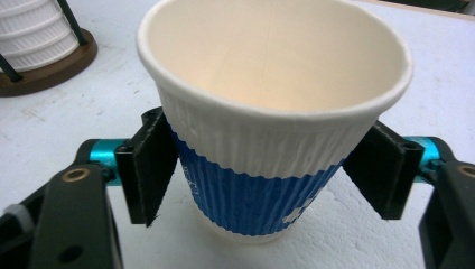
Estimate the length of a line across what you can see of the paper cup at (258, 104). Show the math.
Real span ≈ 6.5 cm
Opposite edges: (175, 136), (406, 48)
Span in the image = √((406 − 175)² + (136 − 48)²) = 247 px
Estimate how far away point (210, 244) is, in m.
0.118
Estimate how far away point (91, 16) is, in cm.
30.7
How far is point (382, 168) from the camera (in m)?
0.077
